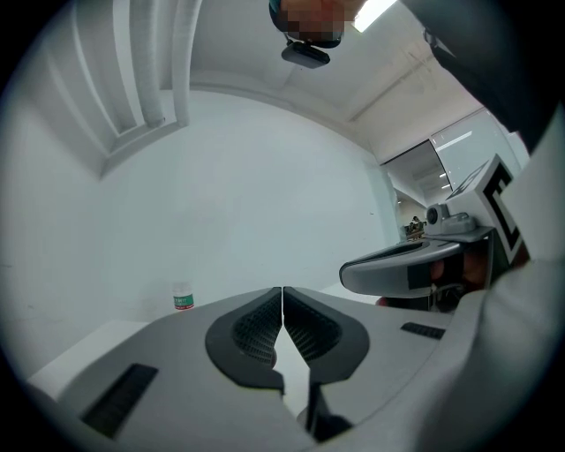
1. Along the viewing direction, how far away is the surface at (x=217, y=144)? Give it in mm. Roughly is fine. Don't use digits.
Seven hundred fifty-eight millimetres
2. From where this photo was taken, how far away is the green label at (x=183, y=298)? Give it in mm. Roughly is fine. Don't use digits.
Two hundred ten millimetres
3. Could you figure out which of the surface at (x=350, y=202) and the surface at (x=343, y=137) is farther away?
The surface at (x=343, y=137)
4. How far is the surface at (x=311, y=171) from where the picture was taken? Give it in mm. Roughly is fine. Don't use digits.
One thousand sixty-seven millimetres
